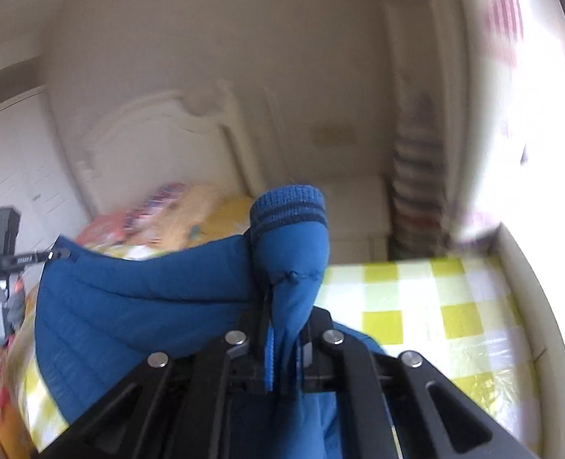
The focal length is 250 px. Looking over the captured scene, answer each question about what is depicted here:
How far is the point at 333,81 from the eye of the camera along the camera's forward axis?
34.10 inches

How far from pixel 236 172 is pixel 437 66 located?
3.160 ft

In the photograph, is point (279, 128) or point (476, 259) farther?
point (279, 128)

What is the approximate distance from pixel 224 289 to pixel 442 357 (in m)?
0.274

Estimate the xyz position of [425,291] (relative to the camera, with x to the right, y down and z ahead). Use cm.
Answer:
(21.3, 9.3, 32.5)

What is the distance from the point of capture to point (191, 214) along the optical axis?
1.055 metres

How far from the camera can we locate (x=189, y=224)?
1013 mm

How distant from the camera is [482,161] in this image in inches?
10.57

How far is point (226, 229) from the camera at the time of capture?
996 millimetres

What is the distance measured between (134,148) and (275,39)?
0.994 metres

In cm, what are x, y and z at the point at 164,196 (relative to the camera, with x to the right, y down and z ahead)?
(-55.5, -15.4, 109.4)

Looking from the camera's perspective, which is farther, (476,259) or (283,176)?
(283,176)

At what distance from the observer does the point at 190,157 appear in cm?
119.5

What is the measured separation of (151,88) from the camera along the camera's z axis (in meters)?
1.049

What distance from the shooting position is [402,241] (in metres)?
0.752

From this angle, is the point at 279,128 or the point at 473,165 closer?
the point at 473,165

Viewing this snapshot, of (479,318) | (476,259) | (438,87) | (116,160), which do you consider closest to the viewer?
(479,318)

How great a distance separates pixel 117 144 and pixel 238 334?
1.663 metres

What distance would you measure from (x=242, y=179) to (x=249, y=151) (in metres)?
0.150

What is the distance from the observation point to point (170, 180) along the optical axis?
51.27 inches

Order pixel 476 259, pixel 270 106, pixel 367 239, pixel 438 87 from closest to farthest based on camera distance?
pixel 476 259, pixel 438 87, pixel 367 239, pixel 270 106

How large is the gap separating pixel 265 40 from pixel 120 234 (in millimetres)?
1158

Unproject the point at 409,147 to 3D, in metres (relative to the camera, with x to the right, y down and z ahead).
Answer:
(0.387, -0.251, 0.672)
